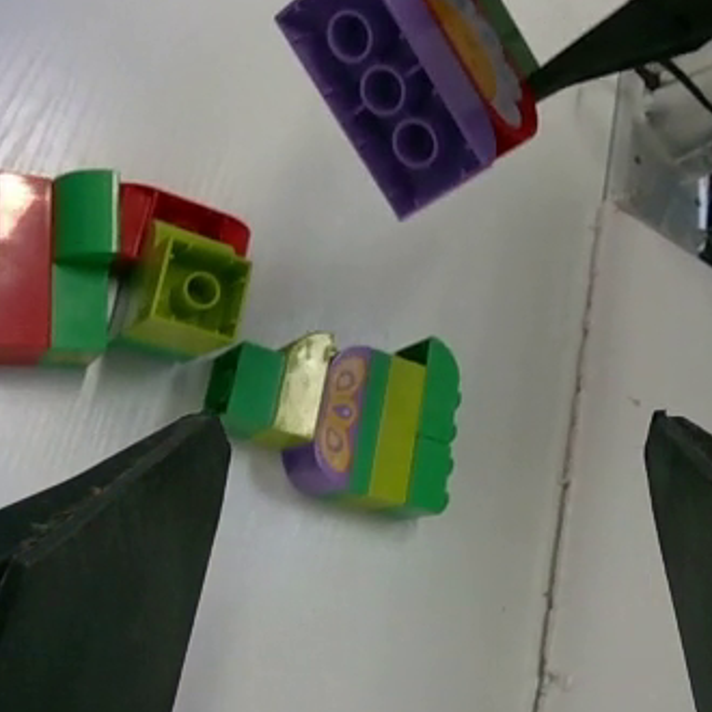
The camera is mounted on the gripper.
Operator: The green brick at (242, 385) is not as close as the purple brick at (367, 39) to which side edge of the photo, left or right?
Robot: right
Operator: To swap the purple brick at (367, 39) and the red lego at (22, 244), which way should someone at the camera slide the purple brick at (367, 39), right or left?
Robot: left
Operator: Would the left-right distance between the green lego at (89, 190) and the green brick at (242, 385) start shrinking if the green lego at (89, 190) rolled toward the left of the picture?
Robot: no
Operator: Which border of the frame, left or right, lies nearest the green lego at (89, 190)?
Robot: left
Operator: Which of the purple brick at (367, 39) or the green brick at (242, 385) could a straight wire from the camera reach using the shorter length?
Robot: the purple brick
